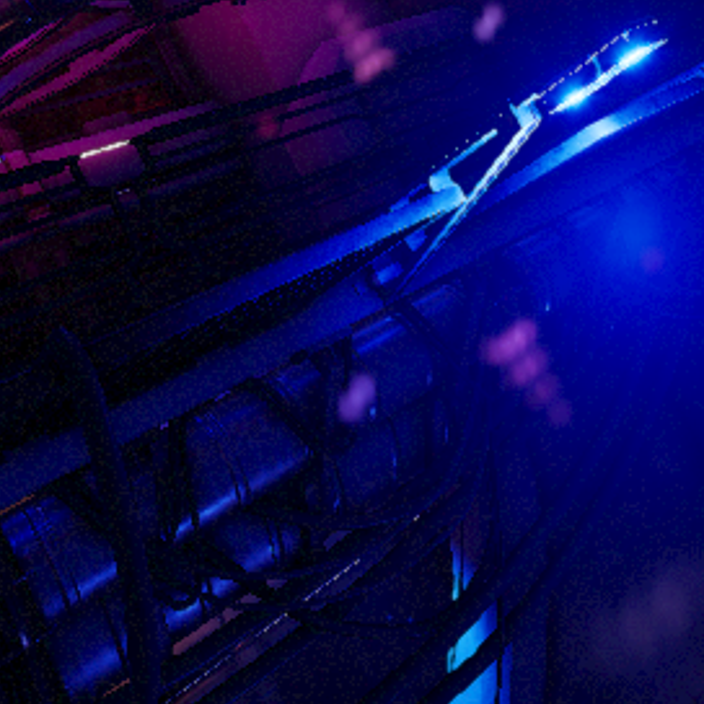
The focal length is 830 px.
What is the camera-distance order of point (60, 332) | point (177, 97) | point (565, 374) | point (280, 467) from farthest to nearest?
1. point (177, 97)
2. point (565, 374)
3. point (280, 467)
4. point (60, 332)

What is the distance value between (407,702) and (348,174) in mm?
12430

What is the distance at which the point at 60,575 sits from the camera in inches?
247

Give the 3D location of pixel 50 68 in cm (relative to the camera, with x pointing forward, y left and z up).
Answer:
(967, 353, 338)

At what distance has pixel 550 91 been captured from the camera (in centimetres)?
401

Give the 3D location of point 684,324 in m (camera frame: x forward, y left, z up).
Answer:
(10.18, -4.20, 0.37)

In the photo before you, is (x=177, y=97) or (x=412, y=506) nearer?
(x=412, y=506)

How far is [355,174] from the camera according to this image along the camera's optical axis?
477 inches

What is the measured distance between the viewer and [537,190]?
7.16 meters

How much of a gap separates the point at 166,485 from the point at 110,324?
148 centimetres

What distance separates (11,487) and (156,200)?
14.8m

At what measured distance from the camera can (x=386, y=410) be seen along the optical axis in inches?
301

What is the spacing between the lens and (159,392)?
5.64 m

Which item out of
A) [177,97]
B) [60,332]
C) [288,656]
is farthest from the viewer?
[177,97]

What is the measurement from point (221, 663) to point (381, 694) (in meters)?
10.8

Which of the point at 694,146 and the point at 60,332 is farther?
the point at 694,146

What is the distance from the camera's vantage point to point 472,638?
12.2 m

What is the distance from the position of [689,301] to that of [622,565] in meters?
4.66

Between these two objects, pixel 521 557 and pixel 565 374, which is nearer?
pixel 521 557

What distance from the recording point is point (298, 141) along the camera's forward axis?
1259cm

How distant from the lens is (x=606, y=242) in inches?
319

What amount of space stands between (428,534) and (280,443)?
2250 millimetres

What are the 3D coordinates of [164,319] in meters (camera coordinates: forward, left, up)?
(3.42, 0.73, 0.16)
